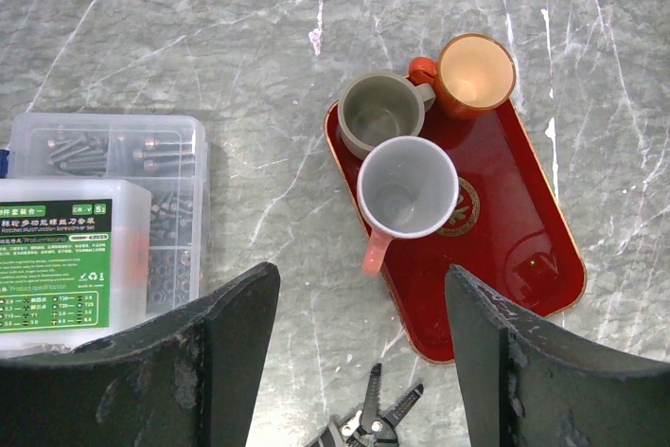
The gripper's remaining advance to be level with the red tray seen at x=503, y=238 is 142 millimetres.
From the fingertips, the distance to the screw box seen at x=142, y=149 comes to 241 millimetres.
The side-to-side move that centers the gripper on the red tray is 120 millimetres to the right.
